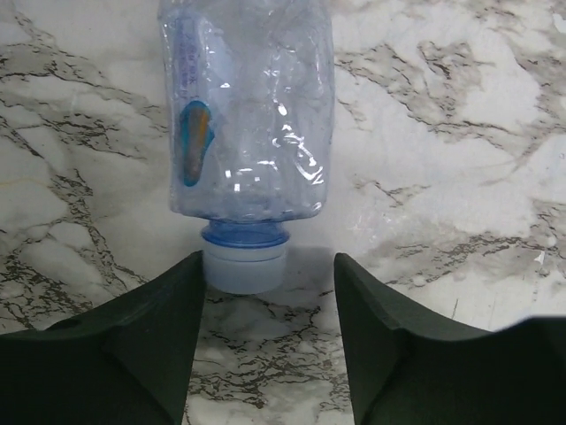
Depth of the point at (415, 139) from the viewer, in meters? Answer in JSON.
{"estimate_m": 0.157}
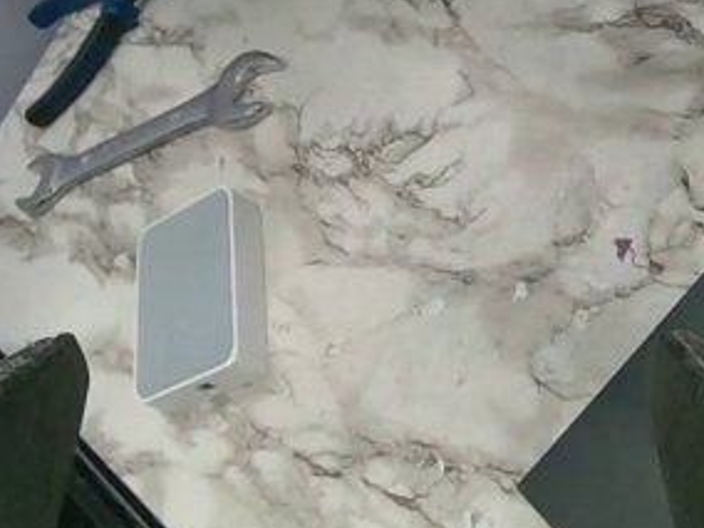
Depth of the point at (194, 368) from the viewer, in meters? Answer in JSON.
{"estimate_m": 0.467}
